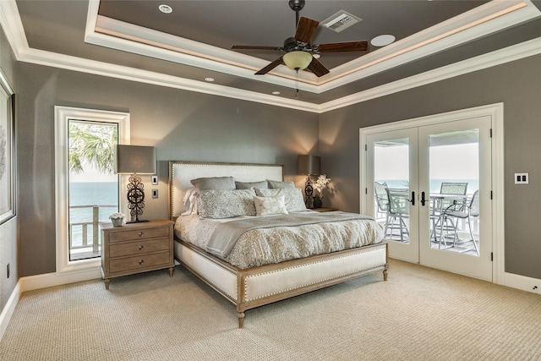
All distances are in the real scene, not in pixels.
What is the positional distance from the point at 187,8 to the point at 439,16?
2710mm

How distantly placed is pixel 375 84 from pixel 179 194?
3498 mm

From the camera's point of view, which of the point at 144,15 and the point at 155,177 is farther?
the point at 155,177

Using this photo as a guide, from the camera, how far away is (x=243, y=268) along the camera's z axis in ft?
8.72

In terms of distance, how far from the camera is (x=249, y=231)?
2783mm

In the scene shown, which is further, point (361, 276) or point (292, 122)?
point (292, 122)

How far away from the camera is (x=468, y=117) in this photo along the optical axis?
3857 millimetres

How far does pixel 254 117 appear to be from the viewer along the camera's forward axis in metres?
5.25

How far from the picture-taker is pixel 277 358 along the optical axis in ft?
7.04

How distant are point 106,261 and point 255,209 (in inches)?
73.9

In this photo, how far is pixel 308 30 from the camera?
2.48m

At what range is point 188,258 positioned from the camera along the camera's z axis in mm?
3699

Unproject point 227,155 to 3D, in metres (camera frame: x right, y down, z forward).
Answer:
(-0.71, -0.41, 4.95)

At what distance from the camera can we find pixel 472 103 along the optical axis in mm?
3820

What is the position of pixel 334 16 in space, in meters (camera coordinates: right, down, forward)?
(0.69, -1.77, 3.23)

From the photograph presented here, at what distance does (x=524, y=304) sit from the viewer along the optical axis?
3.00m

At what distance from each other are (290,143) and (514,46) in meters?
3.42

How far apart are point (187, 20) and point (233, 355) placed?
3320 mm

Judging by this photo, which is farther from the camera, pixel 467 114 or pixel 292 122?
pixel 292 122

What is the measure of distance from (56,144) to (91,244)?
1.43m

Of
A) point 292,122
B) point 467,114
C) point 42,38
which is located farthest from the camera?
point 292,122

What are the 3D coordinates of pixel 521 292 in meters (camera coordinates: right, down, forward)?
(2.80, 1.24, 3.33)

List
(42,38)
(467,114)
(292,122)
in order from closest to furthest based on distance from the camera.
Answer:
(42,38), (467,114), (292,122)
